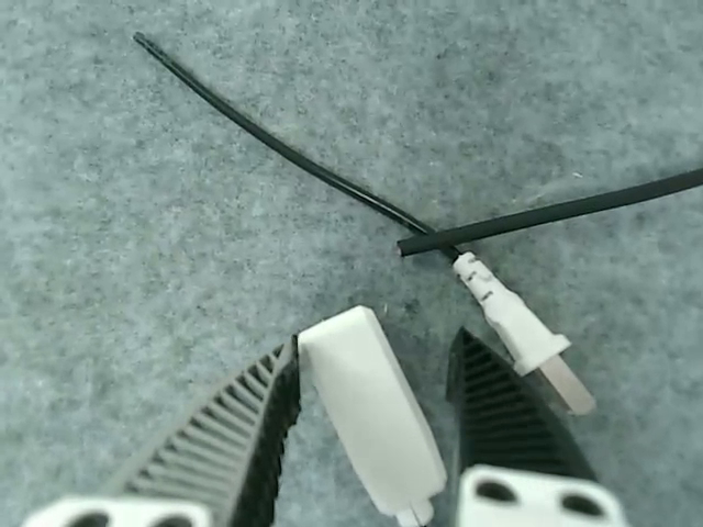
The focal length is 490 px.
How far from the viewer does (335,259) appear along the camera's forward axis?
0.514ft

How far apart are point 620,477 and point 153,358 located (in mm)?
142

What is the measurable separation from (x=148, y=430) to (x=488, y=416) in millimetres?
101

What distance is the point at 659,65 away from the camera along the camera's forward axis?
0.565ft

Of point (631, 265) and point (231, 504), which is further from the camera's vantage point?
point (631, 265)

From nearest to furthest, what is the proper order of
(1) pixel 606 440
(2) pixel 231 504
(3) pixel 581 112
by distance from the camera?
(2) pixel 231 504 < (1) pixel 606 440 < (3) pixel 581 112

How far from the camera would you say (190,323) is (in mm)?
152

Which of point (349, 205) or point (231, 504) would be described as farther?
point (349, 205)

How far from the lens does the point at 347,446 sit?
0.398 ft

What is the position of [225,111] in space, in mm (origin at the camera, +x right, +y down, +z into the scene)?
(-41, -51, 164)

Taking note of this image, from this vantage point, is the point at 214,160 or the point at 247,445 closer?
the point at 247,445

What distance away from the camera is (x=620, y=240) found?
0.16 m

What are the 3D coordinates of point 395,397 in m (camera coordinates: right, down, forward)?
(0.011, 0.033, 0.122)

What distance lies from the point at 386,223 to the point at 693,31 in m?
0.13

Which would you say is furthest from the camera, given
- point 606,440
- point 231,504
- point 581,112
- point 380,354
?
point 581,112

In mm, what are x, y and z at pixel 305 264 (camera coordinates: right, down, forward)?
(-14, 0, 156)

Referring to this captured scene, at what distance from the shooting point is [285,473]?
14.4 centimetres

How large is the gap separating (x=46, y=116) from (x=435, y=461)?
0.527 feet

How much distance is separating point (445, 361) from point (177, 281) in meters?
0.09

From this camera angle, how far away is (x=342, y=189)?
0.16 m

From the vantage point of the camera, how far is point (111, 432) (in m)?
0.14

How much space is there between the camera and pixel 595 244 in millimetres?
159

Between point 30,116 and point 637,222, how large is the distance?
202 mm
